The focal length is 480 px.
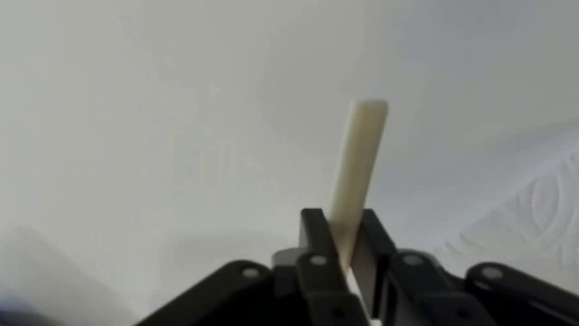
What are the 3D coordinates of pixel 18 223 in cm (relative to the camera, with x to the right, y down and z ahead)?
(-15.8, 3.5, 26.5)

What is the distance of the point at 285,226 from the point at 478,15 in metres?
0.13

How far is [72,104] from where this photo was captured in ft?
0.79

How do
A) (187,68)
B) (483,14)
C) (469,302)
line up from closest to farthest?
1. (469,302)
2. (483,14)
3. (187,68)

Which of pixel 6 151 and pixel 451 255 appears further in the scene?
pixel 6 151

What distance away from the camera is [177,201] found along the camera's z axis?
0.25 meters

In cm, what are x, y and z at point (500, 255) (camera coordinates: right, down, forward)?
(9.8, 4.4, 23.0)

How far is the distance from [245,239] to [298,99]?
0.254ft

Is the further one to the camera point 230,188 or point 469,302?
point 230,188

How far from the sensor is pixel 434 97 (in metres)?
0.22

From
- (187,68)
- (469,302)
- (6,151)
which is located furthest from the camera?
(6,151)

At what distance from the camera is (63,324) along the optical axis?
27.8 cm

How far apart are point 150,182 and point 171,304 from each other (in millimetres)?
151

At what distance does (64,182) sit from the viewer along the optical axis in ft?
0.83

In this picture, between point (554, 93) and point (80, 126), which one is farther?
point (80, 126)

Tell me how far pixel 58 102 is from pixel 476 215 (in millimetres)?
215

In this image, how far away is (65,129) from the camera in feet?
0.81

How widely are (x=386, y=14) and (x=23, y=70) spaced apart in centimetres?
18.3

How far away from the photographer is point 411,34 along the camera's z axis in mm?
212

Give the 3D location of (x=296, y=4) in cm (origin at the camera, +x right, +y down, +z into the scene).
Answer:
(0.2, -6.9, 21.5)

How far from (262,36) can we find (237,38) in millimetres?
12

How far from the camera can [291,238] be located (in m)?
0.24

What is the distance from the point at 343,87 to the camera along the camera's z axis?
0.22m
